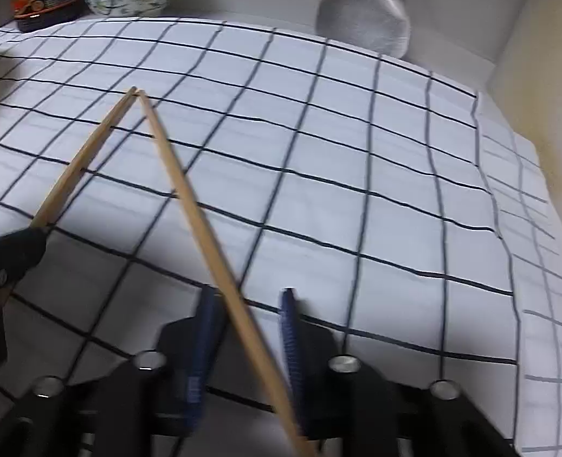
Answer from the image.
how far behind the spot at pixel 145,255, depth-wise, is the spot at pixel 152,3 in mm?
143 mm

Where along the depth axis is the spot at pixel 484,430, counting from the camera in mm?
54 mm

Is it the spot at pixel 399,48 or the spot at pixel 163,88 that's closer to the camera?
the spot at pixel 163,88

